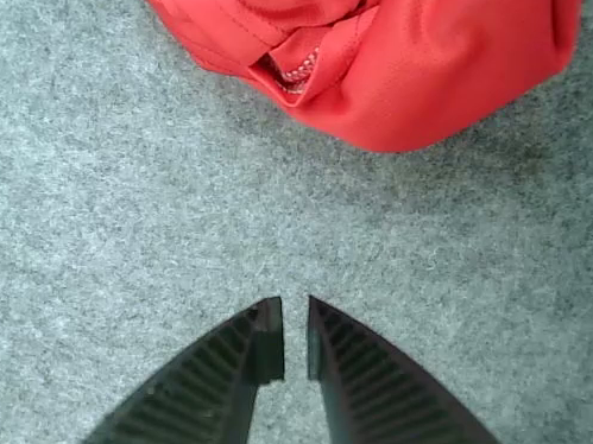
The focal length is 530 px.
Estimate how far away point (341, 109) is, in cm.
17.3
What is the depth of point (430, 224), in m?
0.214
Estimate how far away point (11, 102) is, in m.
0.211
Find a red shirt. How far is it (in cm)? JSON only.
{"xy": [386, 20], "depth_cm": 15.4}
